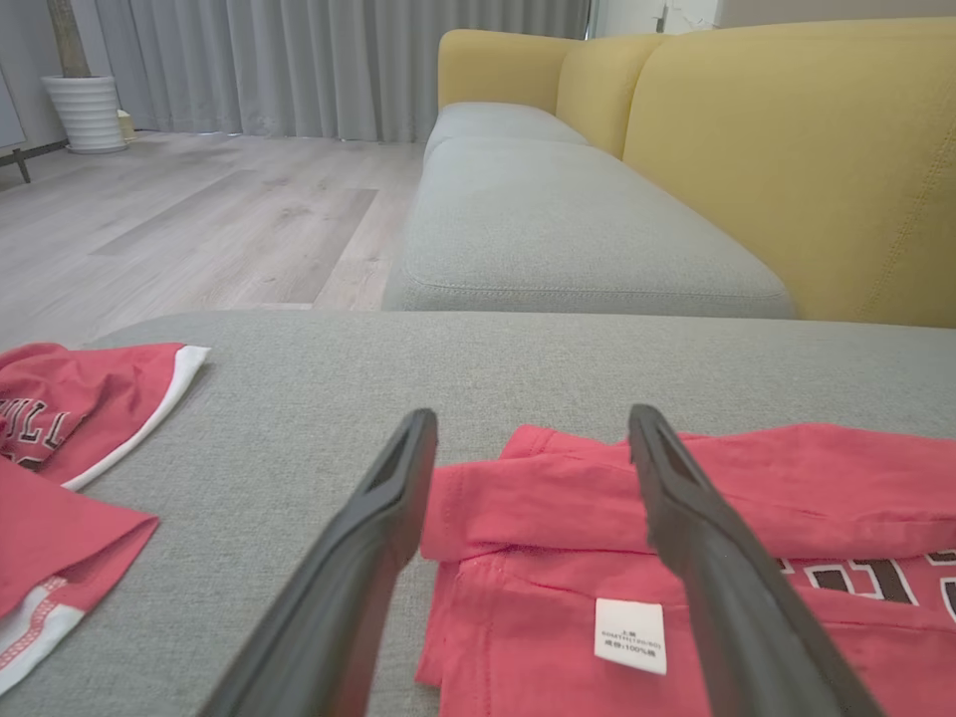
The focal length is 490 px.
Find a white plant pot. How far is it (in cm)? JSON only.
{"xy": [85, 98], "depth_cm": 239.8}
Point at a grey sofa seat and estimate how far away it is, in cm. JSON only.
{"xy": [248, 466], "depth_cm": 26.0}
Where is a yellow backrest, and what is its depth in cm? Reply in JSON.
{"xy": [899, 150], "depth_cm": 56.5}
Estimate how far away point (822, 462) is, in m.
0.260
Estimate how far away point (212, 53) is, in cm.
298.9
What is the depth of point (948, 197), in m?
0.545
